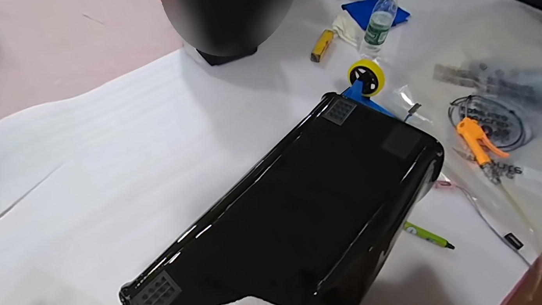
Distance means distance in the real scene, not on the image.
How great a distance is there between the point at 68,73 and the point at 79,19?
0.29 meters

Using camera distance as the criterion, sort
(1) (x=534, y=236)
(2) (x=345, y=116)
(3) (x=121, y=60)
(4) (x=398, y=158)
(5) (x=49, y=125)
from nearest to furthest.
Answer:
(4) (x=398, y=158) < (2) (x=345, y=116) < (1) (x=534, y=236) < (5) (x=49, y=125) < (3) (x=121, y=60)

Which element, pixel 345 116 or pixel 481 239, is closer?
pixel 345 116

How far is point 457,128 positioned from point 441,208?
0.807 ft

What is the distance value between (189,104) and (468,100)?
820 mm

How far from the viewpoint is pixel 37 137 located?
0.78 meters

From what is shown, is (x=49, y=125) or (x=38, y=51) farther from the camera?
(x=38, y=51)

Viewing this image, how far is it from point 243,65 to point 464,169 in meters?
0.67

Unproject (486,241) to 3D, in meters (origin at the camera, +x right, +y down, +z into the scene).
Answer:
(0.486, 0.199, 0.640)

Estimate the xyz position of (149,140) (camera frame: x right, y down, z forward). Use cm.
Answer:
(-34.4, -3.3, 80.5)

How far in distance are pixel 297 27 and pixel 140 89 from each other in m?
0.55

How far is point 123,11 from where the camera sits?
3.498ft

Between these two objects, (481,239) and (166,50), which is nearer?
(481,239)

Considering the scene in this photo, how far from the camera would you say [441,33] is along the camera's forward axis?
121.6 centimetres

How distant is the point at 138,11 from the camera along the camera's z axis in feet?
3.45

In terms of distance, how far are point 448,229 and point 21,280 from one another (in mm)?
935

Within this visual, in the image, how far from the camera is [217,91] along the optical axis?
0.84 m

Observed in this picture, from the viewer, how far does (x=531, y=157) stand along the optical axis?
0.90m

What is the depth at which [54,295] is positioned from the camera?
580 millimetres

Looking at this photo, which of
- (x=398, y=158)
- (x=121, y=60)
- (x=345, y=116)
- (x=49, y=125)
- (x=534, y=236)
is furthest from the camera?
(x=121, y=60)

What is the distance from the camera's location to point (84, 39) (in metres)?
1.00

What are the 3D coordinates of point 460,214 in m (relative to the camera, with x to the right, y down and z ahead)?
(0.447, 0.146, 0.668)

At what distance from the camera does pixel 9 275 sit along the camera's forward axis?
593mm
